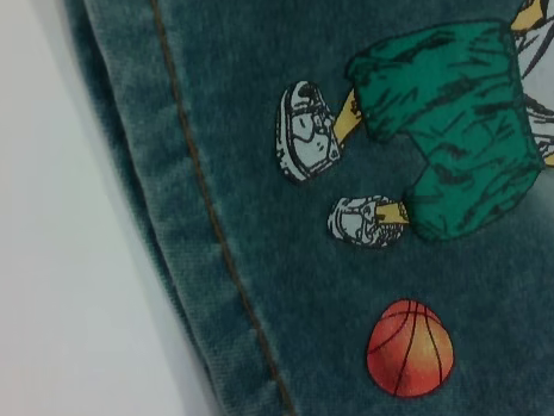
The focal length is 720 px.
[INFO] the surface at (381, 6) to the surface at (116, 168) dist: 8.7 cm.
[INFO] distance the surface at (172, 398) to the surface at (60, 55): 8.5 cm.
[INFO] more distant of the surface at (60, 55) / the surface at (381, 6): The surface at (381, 6).
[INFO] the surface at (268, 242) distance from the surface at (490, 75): 8.6 cm.
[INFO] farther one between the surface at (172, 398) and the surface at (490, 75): The surface at (490, 75).
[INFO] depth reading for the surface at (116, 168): 17.0 cm.
